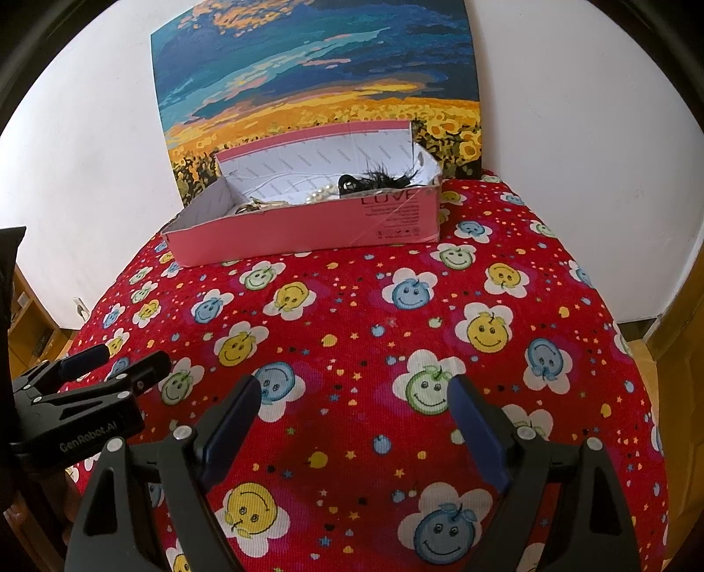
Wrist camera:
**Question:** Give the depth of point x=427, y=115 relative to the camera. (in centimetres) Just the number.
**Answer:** 28.6

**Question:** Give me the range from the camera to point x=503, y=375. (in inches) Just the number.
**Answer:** 5.1

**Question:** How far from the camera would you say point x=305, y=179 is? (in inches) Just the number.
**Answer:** 13.7

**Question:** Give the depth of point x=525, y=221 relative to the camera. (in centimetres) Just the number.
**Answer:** 23.3

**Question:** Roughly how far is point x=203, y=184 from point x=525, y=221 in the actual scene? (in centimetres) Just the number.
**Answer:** 47.1

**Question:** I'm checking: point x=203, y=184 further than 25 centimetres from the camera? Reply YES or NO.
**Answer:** YES

